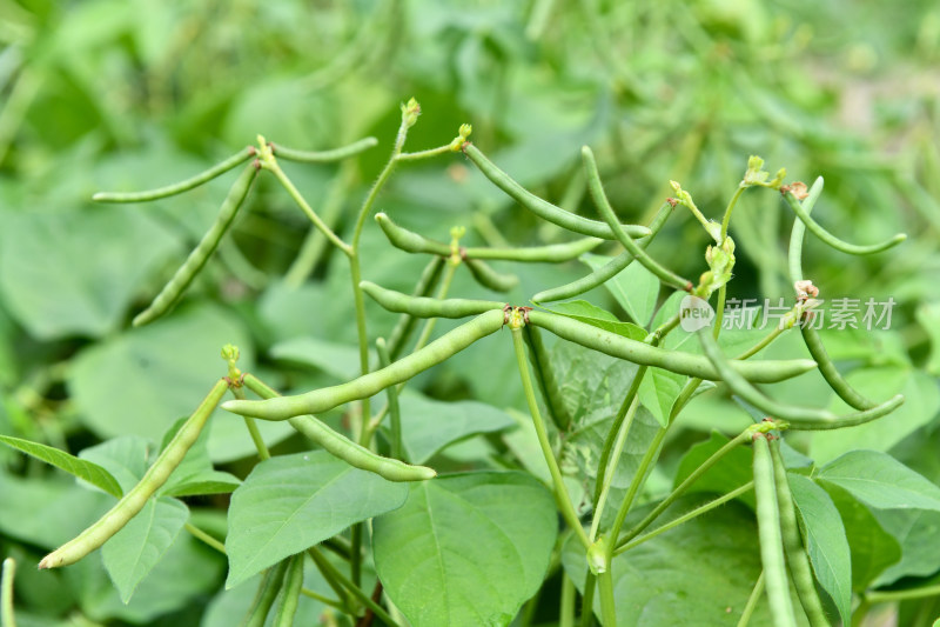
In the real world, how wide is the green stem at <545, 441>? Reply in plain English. Best guess: 0.3 centimeters.
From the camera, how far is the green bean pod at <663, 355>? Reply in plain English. It's 37.5 centimeters away.
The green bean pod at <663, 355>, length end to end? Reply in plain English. 8.2 centimeters, roughly.
